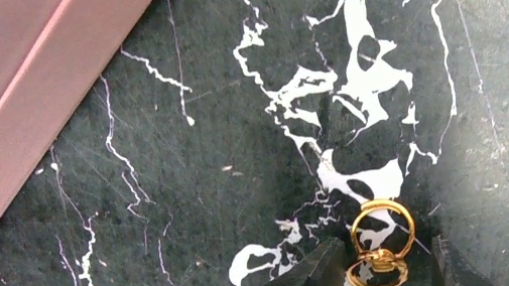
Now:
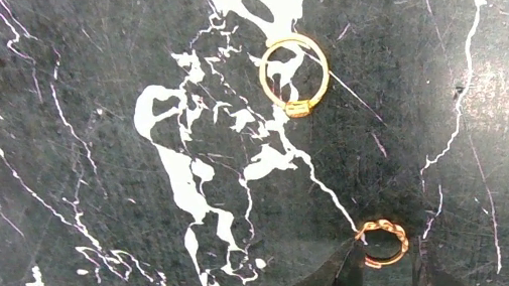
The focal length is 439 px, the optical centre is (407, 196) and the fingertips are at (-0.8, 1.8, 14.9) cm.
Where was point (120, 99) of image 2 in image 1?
[219, 253]
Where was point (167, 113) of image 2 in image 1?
[261, 267]
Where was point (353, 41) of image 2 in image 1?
[441, 218]
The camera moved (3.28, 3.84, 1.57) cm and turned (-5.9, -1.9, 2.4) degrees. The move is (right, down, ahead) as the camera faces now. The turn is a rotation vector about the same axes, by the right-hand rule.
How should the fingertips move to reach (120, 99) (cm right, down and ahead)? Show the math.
Same point in image 1: (219, 253)
Lens distortion: small
With the camera's turn undone = (219, 253) rotated by (5.9, 1.9, -2.4) degrees = (239, 214)
Parallax in x = 239 - 120 = 119 px
Pixels from centre = 239 - 407 = -168 px
Depth = (focal length · move right - pixels from centre · move ahead) / parallax = (439 · 3.28 - (-168) · 1.57) / 119 = (1439.92 - (-263.76)) / 119 = 1703.68 / 119 = 14.3 cm
Right of the camera ≈ -9.5 cm
Down from the camera ≈ -3.2 cm
Offset = (right, down, depth) - fingertips = (-9.5, -3.2, 14.3) - (-0.8, 1.8, 14.9) = (-8.7, -5.0, -0.6) cm
Would closing now pinch that exact spot? no
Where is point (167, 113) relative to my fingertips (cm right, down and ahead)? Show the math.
Same point in image 1: (261, 267)
Lens distortion: small
With the camera's turn undone = (261, 267) rotated by (5.9, 1.9, -2.4) degrees = (281, 226)
Parallax in x = 281 - 167 = 114 px
Pixels from centre = 281 - 407 = -126 px
Depth = (focal length · move right - pixels from centre · move ahead) / parallax = (439 · 3.28 - (-126) · 1.57) / 114 = (1439.92 - (-197.82)) / 114 = 1637.74 / 114 = 14.4 cm
Right of the camera = (x - centre x) · depth / focal length = (167 - 407) · 14.4 / 439 = -7.9 cm
Down from the camera = (y - centre y) · depth / focal length = (113 - 196) · 14.4 / 439 = -2.7 cm
Offset = (right, down, depth) - fingertips = (-7.9, -2.7, 14.4) - (-0.8, 1.8, 14.9) = (-7.1, -4.5, -0.5) cm
Would closing now pinch that exact spot? no
